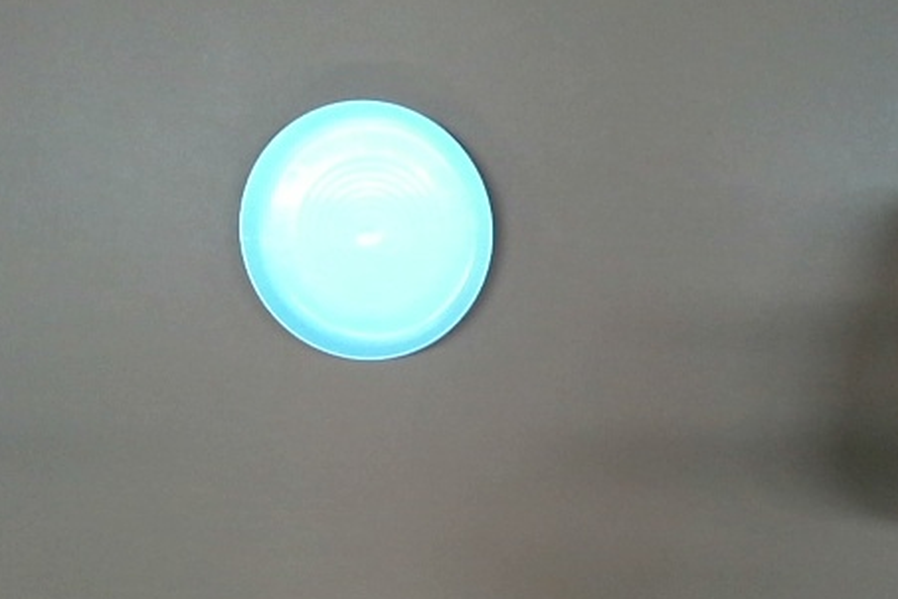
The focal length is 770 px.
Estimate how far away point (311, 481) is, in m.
0.614
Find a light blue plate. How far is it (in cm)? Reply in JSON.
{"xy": [366, 214], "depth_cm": 56.2}
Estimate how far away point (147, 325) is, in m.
0.591
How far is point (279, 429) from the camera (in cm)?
60.5
